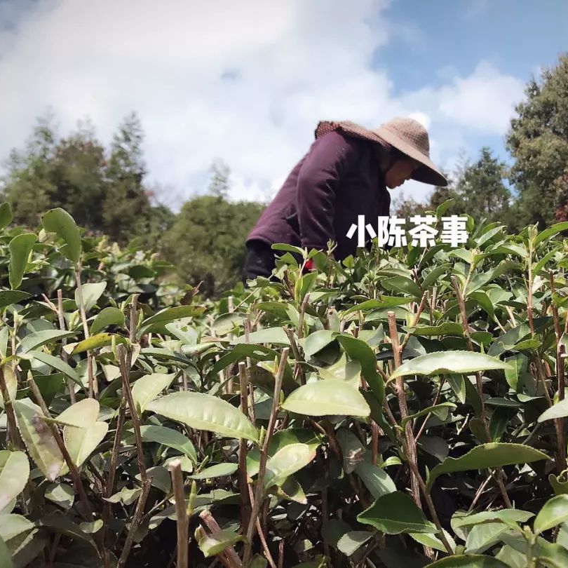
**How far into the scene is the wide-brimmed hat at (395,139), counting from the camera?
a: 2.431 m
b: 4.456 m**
a

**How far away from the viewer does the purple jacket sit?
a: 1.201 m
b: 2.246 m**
b

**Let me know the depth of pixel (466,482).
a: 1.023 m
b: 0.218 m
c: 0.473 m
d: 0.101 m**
a

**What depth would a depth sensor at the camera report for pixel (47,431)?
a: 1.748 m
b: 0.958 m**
b

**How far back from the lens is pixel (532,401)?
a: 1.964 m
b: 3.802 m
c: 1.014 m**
c

